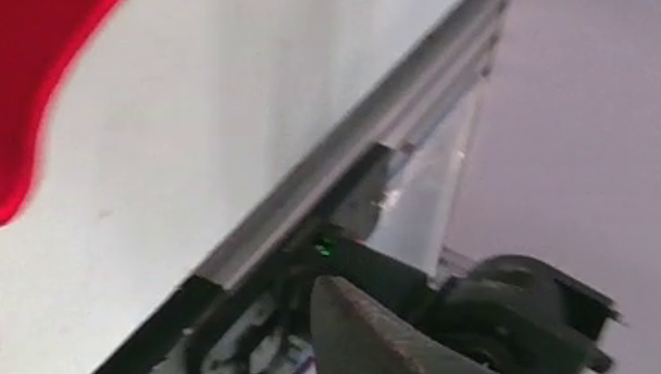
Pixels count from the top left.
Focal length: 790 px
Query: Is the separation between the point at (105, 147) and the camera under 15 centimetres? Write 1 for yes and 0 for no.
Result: 0
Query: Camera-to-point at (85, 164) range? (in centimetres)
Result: 24.6 centimetres
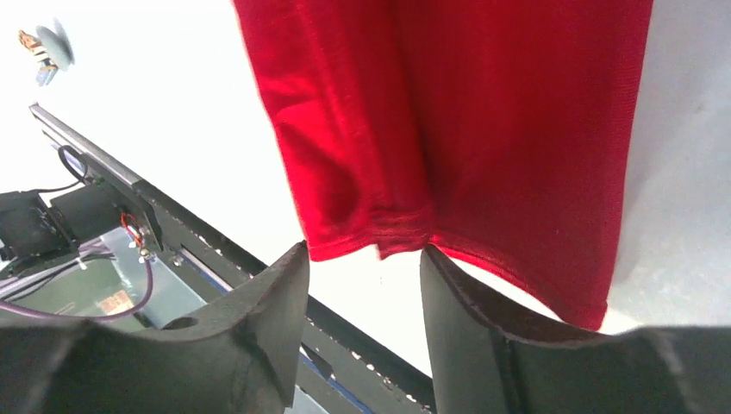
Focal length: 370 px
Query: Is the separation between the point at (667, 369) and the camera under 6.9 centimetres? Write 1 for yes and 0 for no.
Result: 1
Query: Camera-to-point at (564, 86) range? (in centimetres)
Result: 9.8 centimetres
